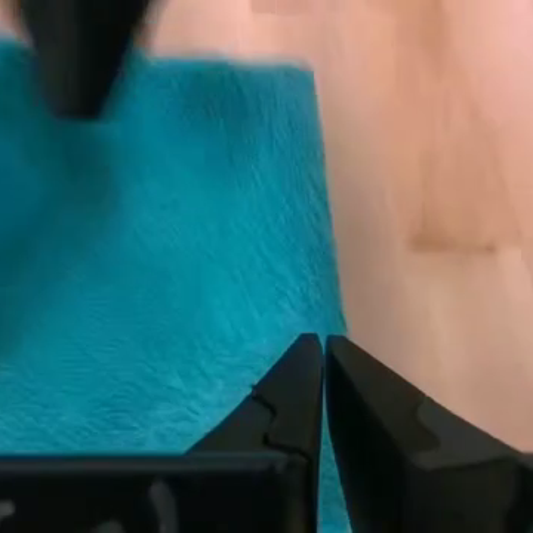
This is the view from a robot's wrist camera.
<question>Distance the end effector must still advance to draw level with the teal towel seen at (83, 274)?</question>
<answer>3.6 cm</answer>
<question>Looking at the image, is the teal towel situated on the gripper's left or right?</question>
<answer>left</answer>
